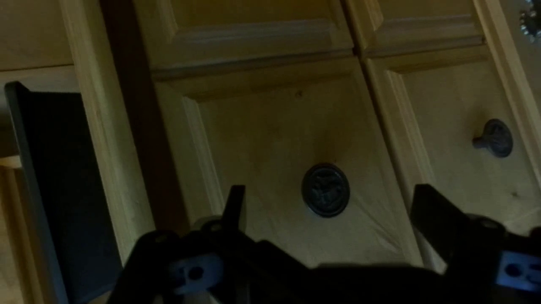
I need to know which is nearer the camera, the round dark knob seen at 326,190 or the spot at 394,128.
the round dark knob seen at 326,190
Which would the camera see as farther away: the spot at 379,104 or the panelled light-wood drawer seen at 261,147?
the spot at 379,104
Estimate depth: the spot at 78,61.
around 16.0 centimeters
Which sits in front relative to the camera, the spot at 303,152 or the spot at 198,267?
the spot at 198,267
